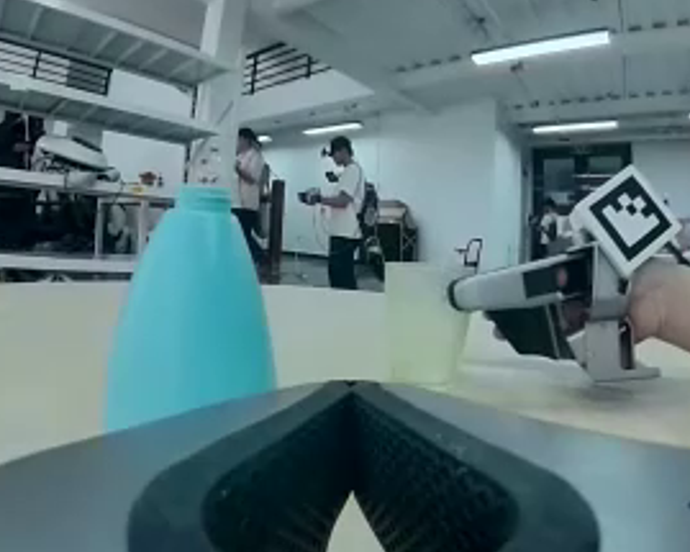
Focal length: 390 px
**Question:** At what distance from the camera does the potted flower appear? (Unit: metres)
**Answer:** Can't see any potted flower.

**Question:** How much distance separates the camera from the teal bottle-shaped container? (Unit: metres)
**Answer:** 0.14

